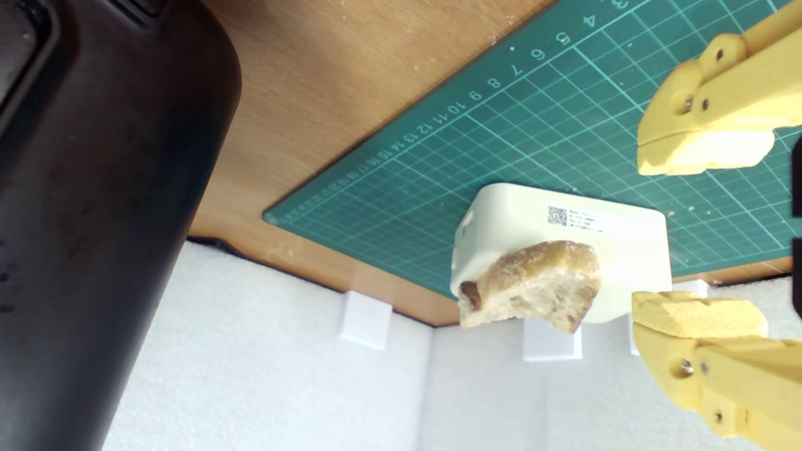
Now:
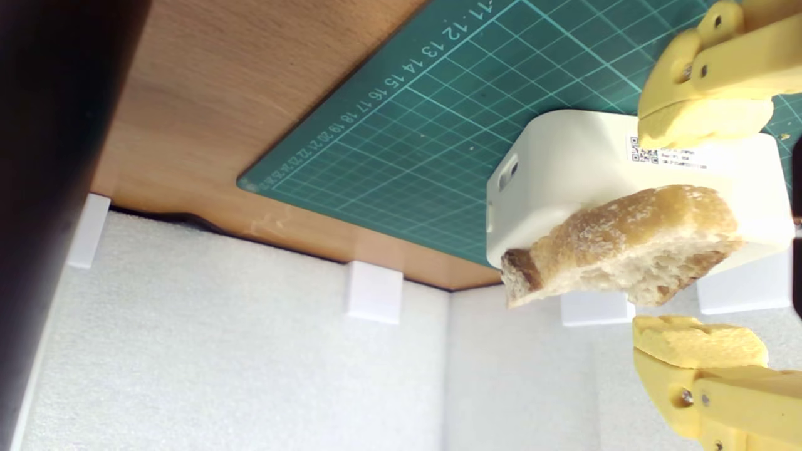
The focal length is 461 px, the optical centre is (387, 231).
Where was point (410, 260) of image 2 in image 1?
[399, 295]
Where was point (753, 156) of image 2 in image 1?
[643, 226]
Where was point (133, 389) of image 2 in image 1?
[156, 379]
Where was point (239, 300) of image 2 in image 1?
[250, 315]
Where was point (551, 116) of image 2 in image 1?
[494, 186]
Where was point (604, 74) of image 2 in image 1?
[527, 163]
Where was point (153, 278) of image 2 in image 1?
[183, 289]
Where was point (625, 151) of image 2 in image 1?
[543, 215]
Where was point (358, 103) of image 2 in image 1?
[359, 166]
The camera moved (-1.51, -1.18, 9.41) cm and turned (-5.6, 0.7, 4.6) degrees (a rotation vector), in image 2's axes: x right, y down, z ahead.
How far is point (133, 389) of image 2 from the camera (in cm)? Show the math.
In image 1: (156, 379)
Lens distortion: small
With the camera's turn undone = (156, 379) rotated by (5.6, -0.7, -4.6) degrees = (166, 349)
Disparity in y = 349 - 389 = -40 px
Pixels from centre = 349 - 231 = 118 px
Depth = (focal length * move down - pixels from centre * move ahead) / disparity = (461 * (-1.18) - 118 * 9.41) / (-40) = (-543.98 - 1110.38) / (-40) = -1654.36 / (-40) = 41.4 cm
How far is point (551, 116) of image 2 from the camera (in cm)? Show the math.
In image 1: (494, 186)
Lens distortion: small
With the camera's turn undone = (494, 186) rotated by (5.6, -0.7, -4.6) degrees = (484, 132)
Disparity in x = 484 - 551 = -67 px
Pixels from centre = 484 - 387 = 97 px
Depth = (focal length * move right - pixels from centre * move ahead) / disparity = (461 * (-1.51) - 97 * 9.41) / (-67) = (-696.11 - 912.77) / (-67) = -1608.88 / (-67) = 24.0 cm
